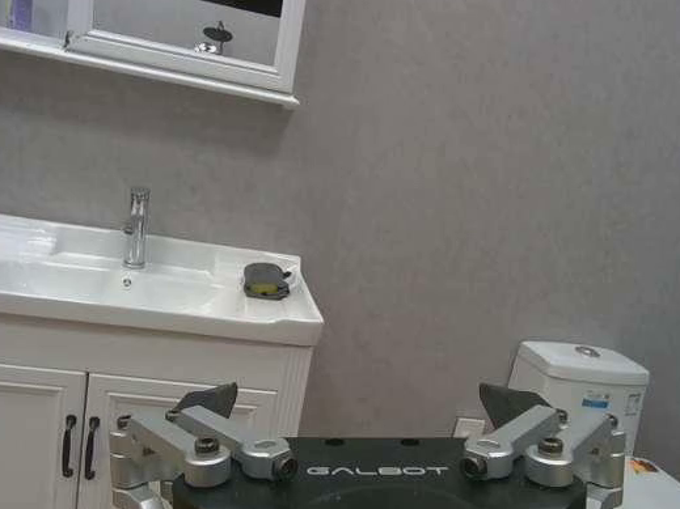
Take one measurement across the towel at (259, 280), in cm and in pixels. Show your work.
Actual size ≈ 9.9 cm
Endpoints: (244, 279), (287, 282)
Apparent size = √((287 - 244)² + (282 - 279)²) = 43 px
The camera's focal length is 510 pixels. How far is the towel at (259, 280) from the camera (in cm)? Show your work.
Depth = focal length · actual size / apparent size = 510 · 9.9 / 43 = 117.4 cm
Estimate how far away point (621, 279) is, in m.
1.52
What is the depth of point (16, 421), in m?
0.88
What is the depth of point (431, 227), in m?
1.40
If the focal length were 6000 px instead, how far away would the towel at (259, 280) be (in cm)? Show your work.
Depth = focal length · actual size / apparent size = 6000 · 9.9 / 43 = 1381.4 cm
